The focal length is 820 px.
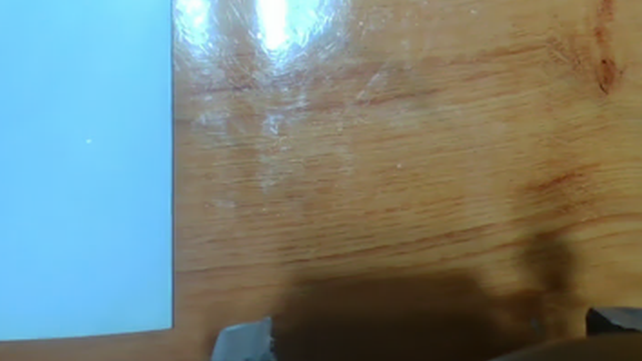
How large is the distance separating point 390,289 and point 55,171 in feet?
0.60

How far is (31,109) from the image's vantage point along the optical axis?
0.41 metres

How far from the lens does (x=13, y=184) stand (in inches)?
16.38

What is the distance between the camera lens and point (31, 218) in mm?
417

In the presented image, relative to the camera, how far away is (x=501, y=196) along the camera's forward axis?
0.43 m

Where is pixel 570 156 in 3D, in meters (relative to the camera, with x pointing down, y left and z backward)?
(-0.012, -0.129, -0.433)

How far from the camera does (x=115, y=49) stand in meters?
0.41

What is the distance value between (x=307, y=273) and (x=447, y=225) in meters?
0.08

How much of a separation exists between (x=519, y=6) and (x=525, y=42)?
19 mm

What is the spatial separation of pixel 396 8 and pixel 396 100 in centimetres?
4.8

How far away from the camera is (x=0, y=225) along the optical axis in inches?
16.39

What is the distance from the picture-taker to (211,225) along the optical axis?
1.393 ft

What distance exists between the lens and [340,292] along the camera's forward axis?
0.43 m

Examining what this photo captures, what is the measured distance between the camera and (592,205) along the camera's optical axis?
1.426ft

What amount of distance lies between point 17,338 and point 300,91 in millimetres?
193

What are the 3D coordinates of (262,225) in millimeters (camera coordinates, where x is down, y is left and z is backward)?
(24, 31, -426)

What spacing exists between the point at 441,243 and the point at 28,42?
238 mm

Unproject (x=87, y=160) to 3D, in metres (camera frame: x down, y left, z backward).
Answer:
(-0.010, 0.120, -0.417)
